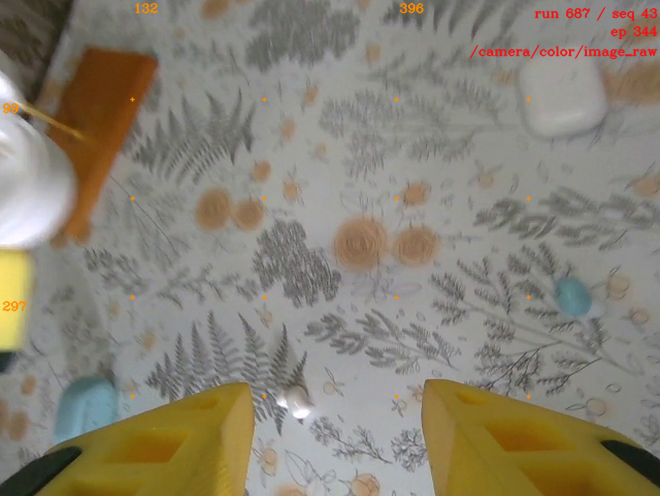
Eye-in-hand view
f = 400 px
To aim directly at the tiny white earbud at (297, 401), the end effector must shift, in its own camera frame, down.
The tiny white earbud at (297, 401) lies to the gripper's left.
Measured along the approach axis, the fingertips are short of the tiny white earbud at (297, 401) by 0.136 m.
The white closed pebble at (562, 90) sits 0.245 m from the camera.
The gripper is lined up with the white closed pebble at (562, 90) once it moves 0.141 m right and 0.056 m up.
